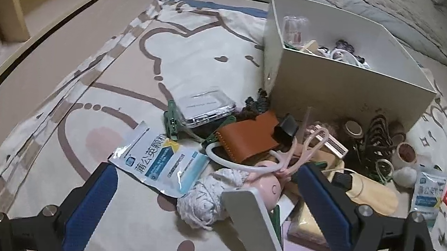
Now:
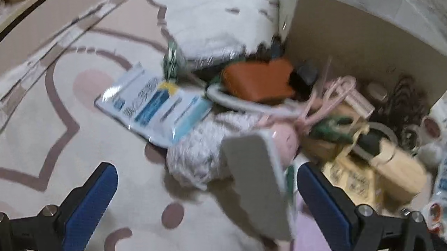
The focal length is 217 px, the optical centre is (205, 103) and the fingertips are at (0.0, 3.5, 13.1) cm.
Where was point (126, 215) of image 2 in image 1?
out of view
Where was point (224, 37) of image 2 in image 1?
[216, 92]
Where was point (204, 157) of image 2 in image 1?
[209, 207]
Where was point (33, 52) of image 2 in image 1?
[40, 106]
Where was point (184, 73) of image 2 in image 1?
[183, 130]
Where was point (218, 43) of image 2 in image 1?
[211, 100]
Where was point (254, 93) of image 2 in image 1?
[245, 148]
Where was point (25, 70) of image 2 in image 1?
[36, 124]
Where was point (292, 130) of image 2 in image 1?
[276, 179]
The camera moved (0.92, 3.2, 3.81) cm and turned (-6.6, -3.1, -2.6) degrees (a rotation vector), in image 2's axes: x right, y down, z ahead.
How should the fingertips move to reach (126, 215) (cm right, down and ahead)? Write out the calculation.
In image 1: out of view, so can't triangulate
Estimated depth ≈ 13.3 cm
Right of the camera ≈ -5.7 cm
Down from the camera ≈ 8.1 cm
Offset = (right, down, depth) - fingertips = (-5.7, 8.1, 13.3) - (0.0, 3.5, 13.1) = (-5.7, 4.6, 0.2) cm
Is that point where the fingertips would close? no
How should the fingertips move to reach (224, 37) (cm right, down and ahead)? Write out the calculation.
In image 1: (216, 92)
Lens distortion: too large to triangulate
Estimated depth ≈ 24.6 cm
Right of the camera ≈ 2.3 cm
Down from the camera ≈ -7.8 cm
Offset = (right, down, depth) - fingertips = (2.3, -7.8, 24.6) - (0.0, 3.5, 13.1) = (2.3, -11.3, 11.5) cm
Is that point where the fingertips would close? no
